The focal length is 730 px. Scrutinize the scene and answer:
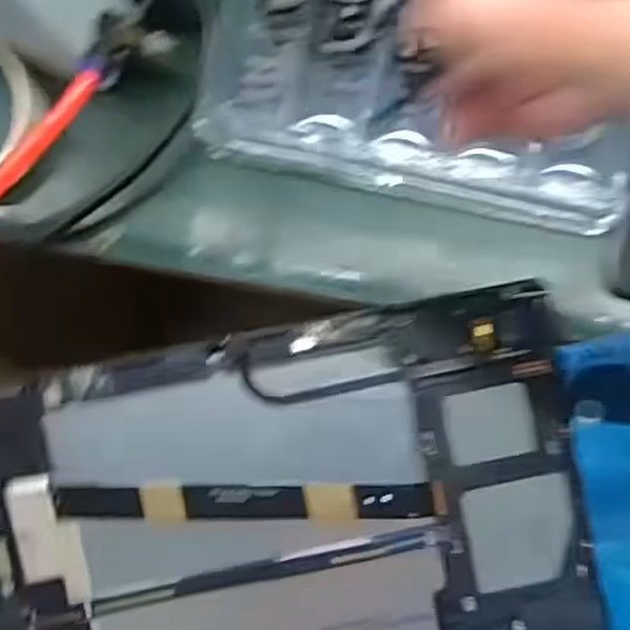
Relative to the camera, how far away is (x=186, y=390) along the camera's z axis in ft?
0.902

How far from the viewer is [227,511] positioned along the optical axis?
27.2cm

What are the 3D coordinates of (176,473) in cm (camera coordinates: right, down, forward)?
(-5.2, 6.0, 27.2)

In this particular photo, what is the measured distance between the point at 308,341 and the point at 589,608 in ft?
0.501

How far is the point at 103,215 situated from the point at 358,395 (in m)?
0.230

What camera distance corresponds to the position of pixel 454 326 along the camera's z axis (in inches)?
10.83

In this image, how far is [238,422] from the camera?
0.898 ft

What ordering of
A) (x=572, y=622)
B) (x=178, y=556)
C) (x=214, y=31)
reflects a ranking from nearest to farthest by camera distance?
(x=572, y=622), (x=178, y=556), (x=214, y=31)

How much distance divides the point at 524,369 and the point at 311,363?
82mm

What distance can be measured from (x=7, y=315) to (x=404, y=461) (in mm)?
574

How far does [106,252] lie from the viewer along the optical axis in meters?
0.442

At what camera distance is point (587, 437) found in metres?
0.459

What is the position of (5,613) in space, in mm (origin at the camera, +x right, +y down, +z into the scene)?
(-115, 112, 268)

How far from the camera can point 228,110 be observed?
40.1 cm

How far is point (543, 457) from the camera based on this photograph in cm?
27.1

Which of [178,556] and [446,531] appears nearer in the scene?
[446,531]

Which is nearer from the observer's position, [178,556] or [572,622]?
[572,622]

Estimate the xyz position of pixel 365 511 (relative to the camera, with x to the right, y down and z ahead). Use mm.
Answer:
(20, 76, 272)

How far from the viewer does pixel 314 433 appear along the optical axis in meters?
0.275

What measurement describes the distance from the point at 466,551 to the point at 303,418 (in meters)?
0.082

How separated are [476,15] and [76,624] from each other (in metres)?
0.244

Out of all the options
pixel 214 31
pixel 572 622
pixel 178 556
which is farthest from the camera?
pixel 214 31

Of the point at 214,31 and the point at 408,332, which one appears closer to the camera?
the point at 408,332
